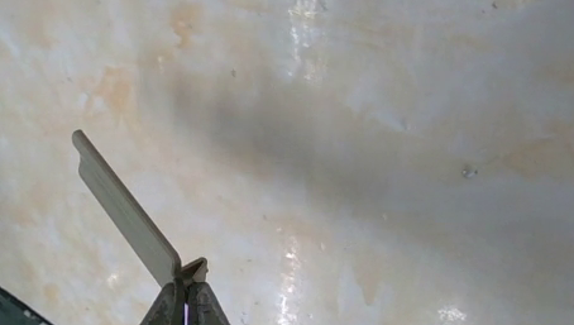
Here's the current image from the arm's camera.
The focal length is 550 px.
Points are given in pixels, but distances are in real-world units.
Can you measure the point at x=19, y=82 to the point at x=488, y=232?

It's about 207 millimeters.

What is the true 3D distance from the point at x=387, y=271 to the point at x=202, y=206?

73 millimeters

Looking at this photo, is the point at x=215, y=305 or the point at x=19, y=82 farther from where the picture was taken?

The more distant is the point at x=19, y=82.

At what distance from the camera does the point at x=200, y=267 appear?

Around 143 millimeters.

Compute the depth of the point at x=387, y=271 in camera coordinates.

172 millimeters from the camera.

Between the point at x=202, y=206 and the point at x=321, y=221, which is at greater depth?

My answer is the point at x=202, y=206.

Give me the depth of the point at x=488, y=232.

The depth is 150 millimeters.

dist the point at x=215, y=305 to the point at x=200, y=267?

I'd say 24 millimeters.

